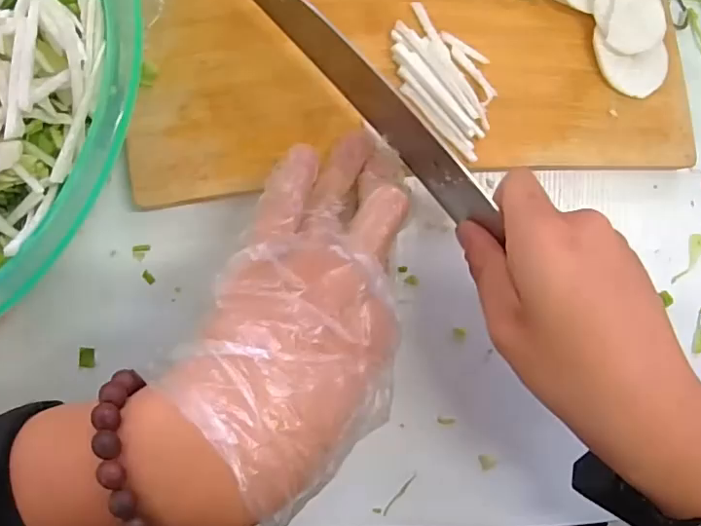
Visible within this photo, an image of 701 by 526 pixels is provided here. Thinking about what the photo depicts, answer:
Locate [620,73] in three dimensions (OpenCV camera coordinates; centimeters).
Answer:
(14.9, -11.2, 30.2)

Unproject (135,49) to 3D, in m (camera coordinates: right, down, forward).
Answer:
(-0.084, -0.089, 0.219)

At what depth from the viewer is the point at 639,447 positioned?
0.210m

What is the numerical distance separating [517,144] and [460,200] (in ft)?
0.172

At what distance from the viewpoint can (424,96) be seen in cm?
28.9

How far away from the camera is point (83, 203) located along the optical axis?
8.57 inches

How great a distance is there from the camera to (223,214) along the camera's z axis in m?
0.296

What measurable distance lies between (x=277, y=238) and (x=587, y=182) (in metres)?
0.192

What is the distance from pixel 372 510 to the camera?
12.28 inches

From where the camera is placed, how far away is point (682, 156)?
0.318 meters

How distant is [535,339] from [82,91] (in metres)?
0.209

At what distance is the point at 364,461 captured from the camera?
0.310m

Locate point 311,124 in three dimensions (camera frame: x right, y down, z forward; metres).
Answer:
(-0.018, -0.068, 0.287)

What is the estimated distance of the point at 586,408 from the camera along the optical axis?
8.61 inches

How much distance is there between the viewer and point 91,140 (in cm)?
22.0
